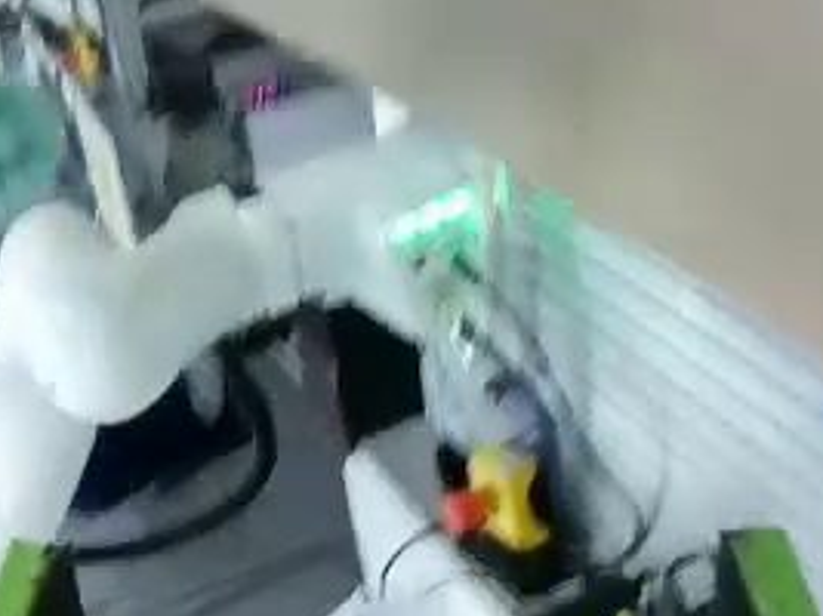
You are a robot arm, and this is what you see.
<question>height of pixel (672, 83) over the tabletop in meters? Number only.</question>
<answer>0.000</answer>
